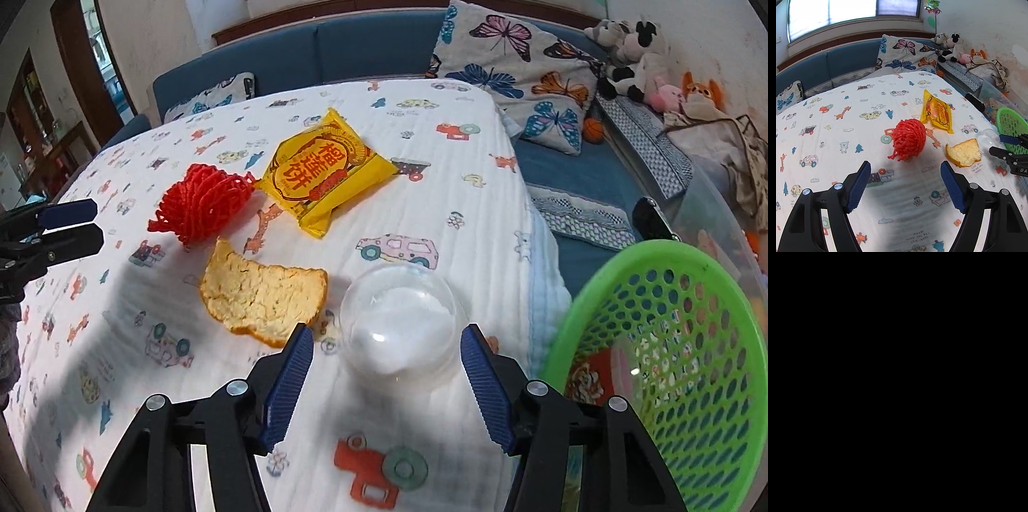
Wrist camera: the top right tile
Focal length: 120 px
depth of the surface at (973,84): 82.4 centimeters
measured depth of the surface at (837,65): 86.4 centimeters
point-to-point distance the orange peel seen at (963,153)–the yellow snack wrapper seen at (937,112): 9.8 centimeters
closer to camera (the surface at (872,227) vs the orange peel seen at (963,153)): the surface at (872,227)
